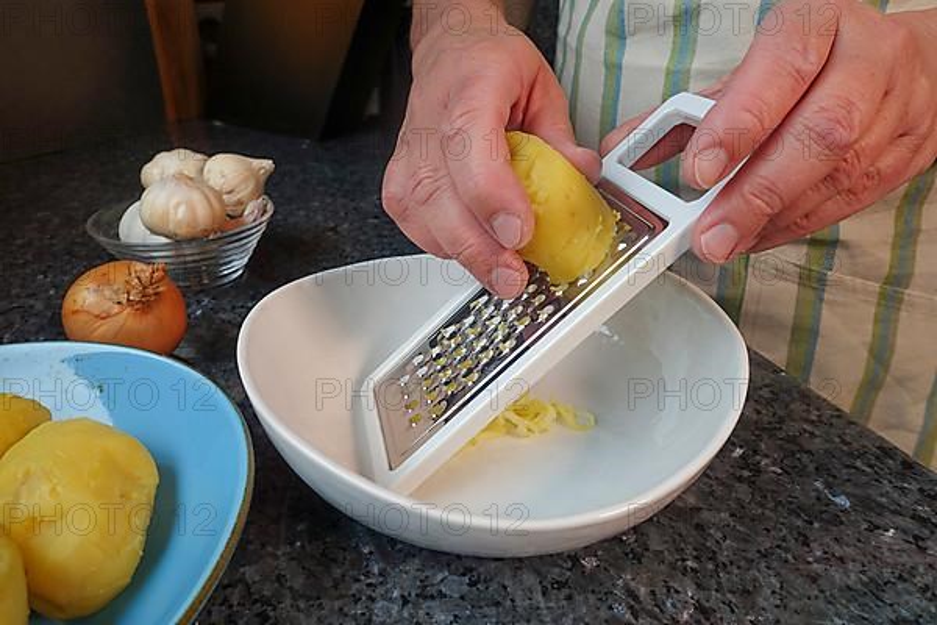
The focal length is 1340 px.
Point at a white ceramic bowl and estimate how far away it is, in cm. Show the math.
Pixel: (500, 482)
Endpoints: (242, 378), (730, 430)
Apparent span = √((730 - 242)² + (430 - 378)²) = 491 px
Real span ≈ 24.8 cm
Distance from the camera = focal length · real span / apparent span = 1340 · 24.8 / 491 = 67.7 cm
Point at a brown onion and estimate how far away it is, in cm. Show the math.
Pixel: (125, 307)
Endpoints: (63, 302), (185, 313)
Apparent span = √((185 - 63)² + (313 - 302)²) = 122 px
Real span ≈ 6.8 cm
Distance from the camera = focal length · real span / apparent span = 1340 · 6.8 / 122 = 74.7 cm
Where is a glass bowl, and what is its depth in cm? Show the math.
Pixel: (185, 253)
Endpoints: (88, 233), (249, 255)
Apparent span = √((249 - 88)² + (255 - 233)²) = 162 px
Real span ≈ 10.4 cm
Distance from the camera = focal length · real span / apparent span = 1340 · 10.4 / 162 = 86.0 cm
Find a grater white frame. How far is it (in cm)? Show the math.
Pixel: (562, 330)
Endpoints: (375, 480), (712, 102)
Apparent span = √((712 - 375)² + (480 - 102)²) = 506 px
Real span ≈ 23.4 cm
Distance from the camera = focal length · real span / apparent span = 1340 · 23.4 / 506 = 62.0 cm
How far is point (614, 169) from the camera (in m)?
0.675
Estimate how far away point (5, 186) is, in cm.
110.5
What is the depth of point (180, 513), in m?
0.578
